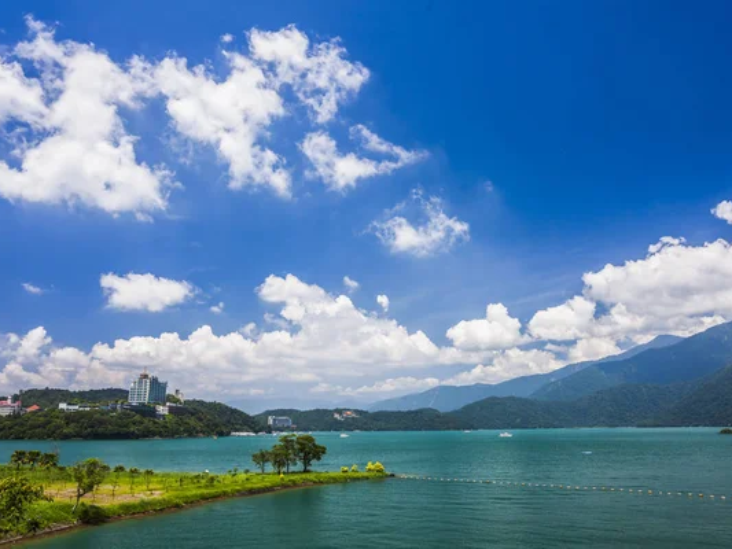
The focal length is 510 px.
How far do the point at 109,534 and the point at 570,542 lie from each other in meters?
50.6

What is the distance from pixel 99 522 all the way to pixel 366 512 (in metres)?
34.3

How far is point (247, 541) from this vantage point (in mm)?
55497

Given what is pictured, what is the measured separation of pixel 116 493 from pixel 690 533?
77319 millimetres

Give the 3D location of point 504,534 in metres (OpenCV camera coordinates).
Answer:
(15.47, 29.09, 57.76)

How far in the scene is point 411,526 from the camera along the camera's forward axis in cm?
6236

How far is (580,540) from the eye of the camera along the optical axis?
178 ft

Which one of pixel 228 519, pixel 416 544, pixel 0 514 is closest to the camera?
pixel 0 514

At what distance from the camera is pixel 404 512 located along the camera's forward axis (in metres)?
71.5

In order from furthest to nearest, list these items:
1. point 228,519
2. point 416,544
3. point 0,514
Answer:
1. point 228,519
2. point 416,544
3. point 0,514

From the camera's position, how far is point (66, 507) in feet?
211

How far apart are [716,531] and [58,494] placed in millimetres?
84629

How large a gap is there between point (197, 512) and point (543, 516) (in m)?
46.7

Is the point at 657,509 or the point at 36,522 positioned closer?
the point at 36,522

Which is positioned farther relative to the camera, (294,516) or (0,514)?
(294,516)

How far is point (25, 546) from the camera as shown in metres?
52.5

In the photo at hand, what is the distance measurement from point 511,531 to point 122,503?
51.2 metres

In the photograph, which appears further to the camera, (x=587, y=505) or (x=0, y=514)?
(x=587, y=505)

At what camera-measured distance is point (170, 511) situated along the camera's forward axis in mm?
71706

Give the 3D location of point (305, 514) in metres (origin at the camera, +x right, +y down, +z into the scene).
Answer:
(-8.44, 33.30, 71.30)

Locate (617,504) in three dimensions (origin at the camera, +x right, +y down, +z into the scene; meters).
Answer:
(36.16, 33.14, 74.72)

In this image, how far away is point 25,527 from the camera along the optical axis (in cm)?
5482

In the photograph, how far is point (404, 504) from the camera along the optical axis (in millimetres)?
78367
